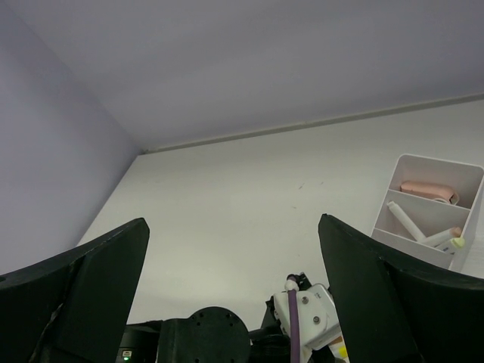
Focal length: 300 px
The white divided container at (x=434, y=217) is located 32.7 cm from the end effector's fingertips.
